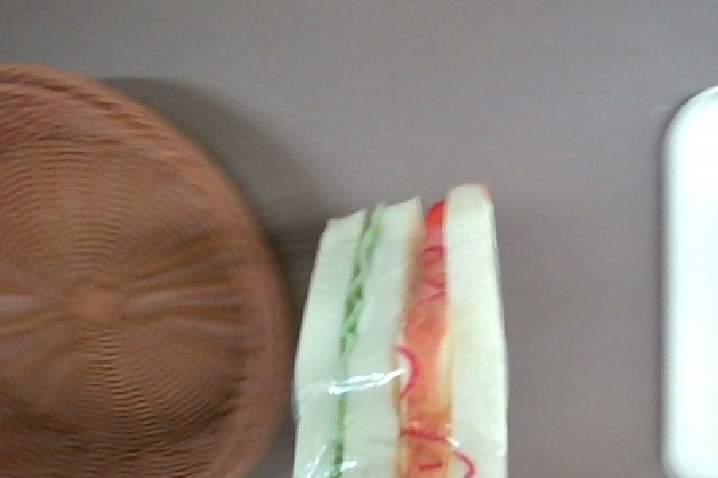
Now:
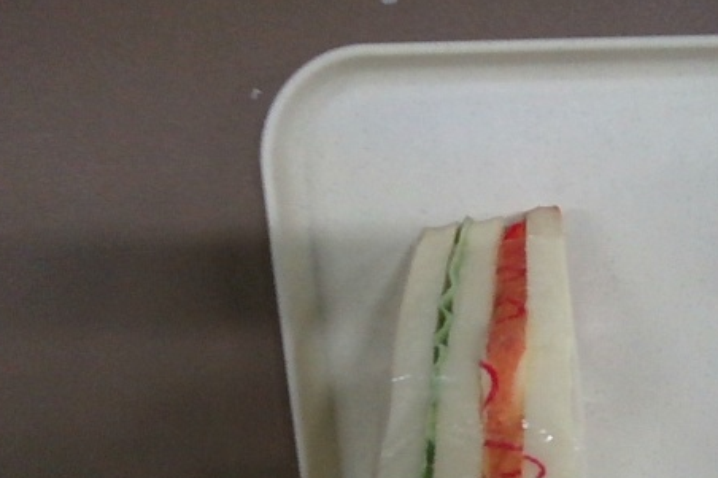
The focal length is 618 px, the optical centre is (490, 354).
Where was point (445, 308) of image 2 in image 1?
moved
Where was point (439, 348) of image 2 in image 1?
moved
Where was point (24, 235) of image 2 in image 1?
[531, 193]
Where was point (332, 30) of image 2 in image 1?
[704, 79]
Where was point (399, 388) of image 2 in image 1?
moved
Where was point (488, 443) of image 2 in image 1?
moved
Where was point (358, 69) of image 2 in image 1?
[717, 99]
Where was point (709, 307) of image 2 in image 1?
out of view
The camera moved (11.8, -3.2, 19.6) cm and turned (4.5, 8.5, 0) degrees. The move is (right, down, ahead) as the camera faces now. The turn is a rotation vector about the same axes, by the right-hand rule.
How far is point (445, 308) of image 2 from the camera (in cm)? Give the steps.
Match in image 1: it moved, so can't triangulate
Estimated depth ≈ 16.6 cm
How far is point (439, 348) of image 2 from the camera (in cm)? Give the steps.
Match in image 1: it moved, so can't triangulate
Estimated depth ≈ 15.6 cm
